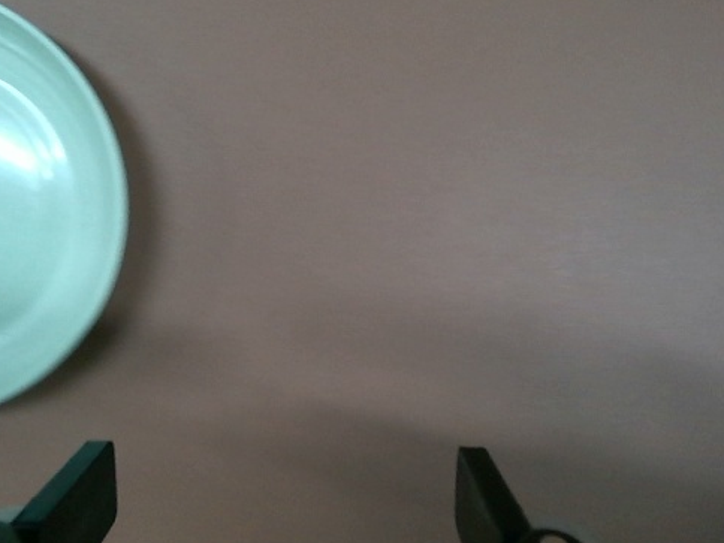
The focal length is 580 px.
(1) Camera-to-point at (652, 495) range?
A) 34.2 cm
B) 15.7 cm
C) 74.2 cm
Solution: A)
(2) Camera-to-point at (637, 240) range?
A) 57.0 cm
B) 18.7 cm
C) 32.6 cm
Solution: C)
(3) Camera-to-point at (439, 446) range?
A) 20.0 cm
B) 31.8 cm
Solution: B)
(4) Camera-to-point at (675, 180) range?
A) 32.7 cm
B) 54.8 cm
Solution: A)
